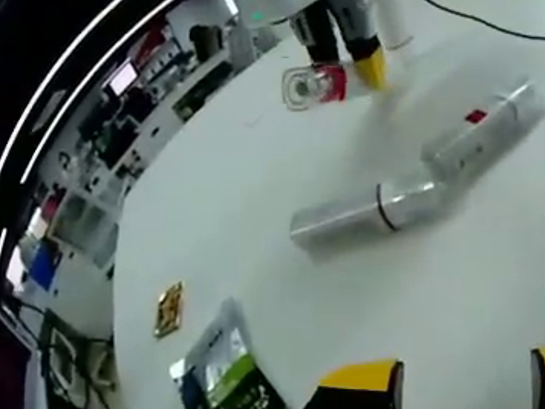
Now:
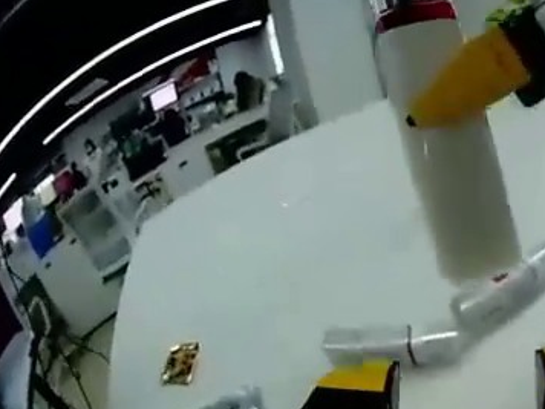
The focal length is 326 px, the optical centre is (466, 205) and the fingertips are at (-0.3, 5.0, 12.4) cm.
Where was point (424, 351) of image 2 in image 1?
[399, 210]
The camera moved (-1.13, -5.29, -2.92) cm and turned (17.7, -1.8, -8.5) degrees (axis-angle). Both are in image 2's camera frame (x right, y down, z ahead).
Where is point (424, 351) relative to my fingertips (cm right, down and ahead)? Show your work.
Same point in image 1: (399, 210)
Lens distortion: too large to triangulate
Depth by eye ≈ 24.1 cm
Right of the camera ≈ -3.3 cm
Down from the camera ≈ 11.7 cm
Offset = (right, down, depth) − fingertips = (-3.3, 11.7, 24.1) − (-0.3, 5.0, 12.4) = (-3.0, 6.7, 11.7) cm
Would closing now pinch that exact spot? no
